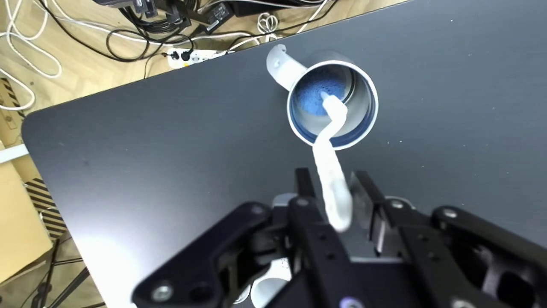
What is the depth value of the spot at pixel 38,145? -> About 61.8 cm.
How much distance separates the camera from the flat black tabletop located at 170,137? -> About 57.6 cm.
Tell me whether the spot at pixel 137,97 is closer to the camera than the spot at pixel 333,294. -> No.
